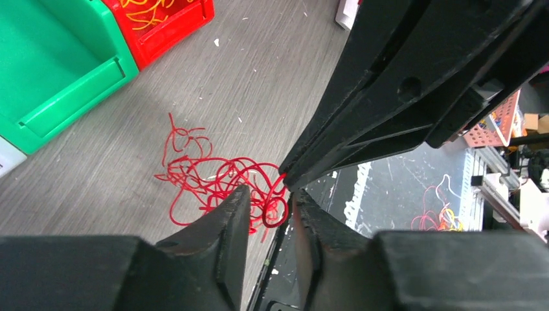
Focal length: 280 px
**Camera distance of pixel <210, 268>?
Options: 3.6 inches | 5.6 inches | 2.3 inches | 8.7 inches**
2.3 inches

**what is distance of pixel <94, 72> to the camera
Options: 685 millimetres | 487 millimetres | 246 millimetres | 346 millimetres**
246 millimetres

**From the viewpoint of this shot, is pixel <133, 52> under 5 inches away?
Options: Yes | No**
No

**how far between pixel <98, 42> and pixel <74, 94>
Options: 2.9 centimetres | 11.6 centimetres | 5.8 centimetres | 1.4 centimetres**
5.8 centimetres

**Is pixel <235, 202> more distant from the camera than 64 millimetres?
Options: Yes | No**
Yes

